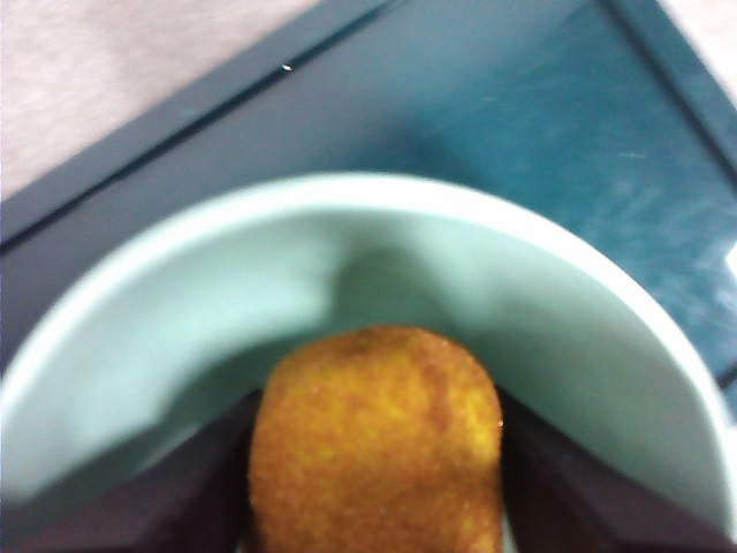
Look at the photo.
<question>Report the depth value at point (475,114). Give it in centimetres.</question>
<answer>15.0 cm</answer>
<question>How much distance separates the camera from point (173,489) in centimetres?</question>
<answer>8.1 cm</answer>
<question>The teal-green bowl seen at (138,288) — depth in centimetres?</question>
<answer>10.0 cm</answer>
<question>i need the depth for the orange-brown fruit seen at (374,425)
Give it in centimetres.</question>
<answer>8.7 cm</answer>
<question>Give me the depth of point (293,89). Give it in centimetres.</question>
<answer>14.7 cm</answer>
<question>Using depth, how far is the teal-green bowl seen at (138,288) from point (4,160) in centimetres?</question>
<answer>7.7 cm</answer>
